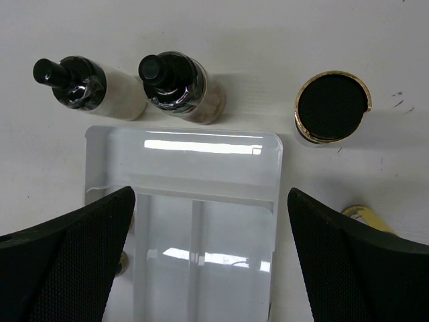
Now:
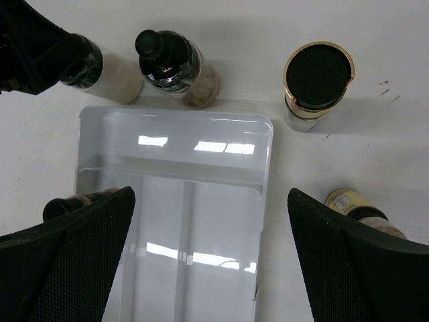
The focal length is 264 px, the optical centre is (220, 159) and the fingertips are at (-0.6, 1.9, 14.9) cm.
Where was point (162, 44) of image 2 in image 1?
[166, 69]
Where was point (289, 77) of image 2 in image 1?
[301, 109]
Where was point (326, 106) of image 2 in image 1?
[340, 138]
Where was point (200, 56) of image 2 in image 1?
[205, 75]
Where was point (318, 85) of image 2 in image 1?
[332, 117]
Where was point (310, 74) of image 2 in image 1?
[324, 106]
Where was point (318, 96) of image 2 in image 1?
[332, 128]
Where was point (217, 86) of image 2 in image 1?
[223, 101]
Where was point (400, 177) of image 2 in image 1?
[416, 192]
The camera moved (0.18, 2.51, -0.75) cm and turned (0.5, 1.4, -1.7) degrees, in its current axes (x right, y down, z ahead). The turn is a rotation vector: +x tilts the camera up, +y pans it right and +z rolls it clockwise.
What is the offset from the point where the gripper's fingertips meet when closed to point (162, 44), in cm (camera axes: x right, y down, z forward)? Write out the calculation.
Match in image 1: (166, 69)
Lens distortion: small
Without the rotation = (166, 69) rotated by (-0.5, -1.4, 1.7) degrees = (162, 69)
Shift in y = 69 - 44 = 25 px
Pixels from centre = 69 - 159 = -90 px
Depth = (focal length * move down - pixels from centre * move ahead) / shift = (264 * 2.51 - (-90) * (-0.75)) / 25 = (662.64 - 67.5) / 25 = 595.14 / 25 = 23.8 cm
Right of the camera = (x - centre x) * depth / focal length = (162 - 220) * 23.8 / 264 = -5.2 cm
Down from the camera = (y - centre y) * depth / focal length = (44 - 159) * 23.8 / 264 = -10.4 cm
Offset = (right, down, depth) - fingertips = (-5.2, -10.4, 23.8) - (-0.6, 1.9, 14.9) = (-4.6, -12.3, 8.9) cm
Is that point where the fingertips would close? no
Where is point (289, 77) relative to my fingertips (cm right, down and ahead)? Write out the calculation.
Match in image 1: (301, 109)
Lens distortion: small
Without the rotation = (301, 109) rotated by (-0.5, -1.4, 1.7) degrees = (295, 114)
Shift in y = 114 - 77 = 37 px
Pixels from centre = 114 - 159 = -45 px
Depth = (focal length * move down - pixels from centre * move ahead) / shift = (264 * 2.51 - (-45) * (-0.75)) / 37 = (662.64 - 33.75) / 37 = 628.89 / 37 = 17.0 cm
Right of the camera = (x - centre x) * depth / focal length = (289 - 220) * 17.0 / 264 = 4.4 cm
Down from the camera = (y - centre y) * depth / focal length = (77 - 159) * 17.0 / 264 = -5.3 cm
Offset = (right, down, depth) - fingertips = (4.4, -5.3, 17.0) - (-0.6, 1.9, 14.9) = (5.0, -7.2, 2.1) cm
Is that point where the fingertips would close? no
